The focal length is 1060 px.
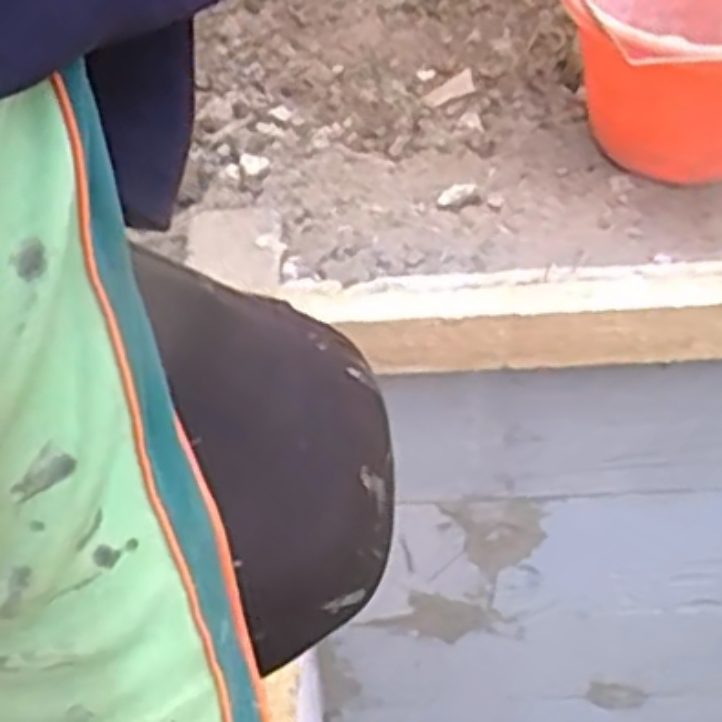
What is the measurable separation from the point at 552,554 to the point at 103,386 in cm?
75.6

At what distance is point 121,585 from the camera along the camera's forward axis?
0.860ft

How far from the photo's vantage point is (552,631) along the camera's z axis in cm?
106.6

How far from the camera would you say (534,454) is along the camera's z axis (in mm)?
825

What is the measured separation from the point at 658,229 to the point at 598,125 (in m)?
0.098

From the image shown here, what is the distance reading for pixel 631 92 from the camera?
775 millimetres

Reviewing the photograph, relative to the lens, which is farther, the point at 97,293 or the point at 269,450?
the point at 269,450

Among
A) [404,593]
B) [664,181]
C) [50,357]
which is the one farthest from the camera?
[404,593]

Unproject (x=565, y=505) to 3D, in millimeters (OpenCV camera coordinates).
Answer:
(172, 123, 893)

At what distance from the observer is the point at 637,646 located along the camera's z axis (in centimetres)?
108.9

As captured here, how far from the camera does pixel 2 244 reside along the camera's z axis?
232 millimetres

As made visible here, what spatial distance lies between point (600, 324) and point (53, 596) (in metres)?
0.487

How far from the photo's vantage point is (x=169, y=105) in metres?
0.335

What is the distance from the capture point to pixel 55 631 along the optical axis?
0.860 feet

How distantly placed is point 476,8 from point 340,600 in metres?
0.809

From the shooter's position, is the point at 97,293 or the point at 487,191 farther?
the point at 487,191

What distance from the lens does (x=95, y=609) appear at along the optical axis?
262 mm

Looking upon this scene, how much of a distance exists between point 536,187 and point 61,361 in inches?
26.85

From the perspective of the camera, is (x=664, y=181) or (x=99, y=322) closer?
(x=99, y=322)

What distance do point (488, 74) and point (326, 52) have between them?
15.7 centimetres

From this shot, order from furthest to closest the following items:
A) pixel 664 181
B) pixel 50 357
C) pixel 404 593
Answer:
pixel 404 593, pixel 664 181, pixel 50 357

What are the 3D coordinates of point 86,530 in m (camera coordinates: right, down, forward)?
(-0.067, 0.042, 0.257)

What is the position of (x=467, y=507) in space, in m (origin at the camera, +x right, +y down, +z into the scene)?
(0.088, 0.123, 0.881)
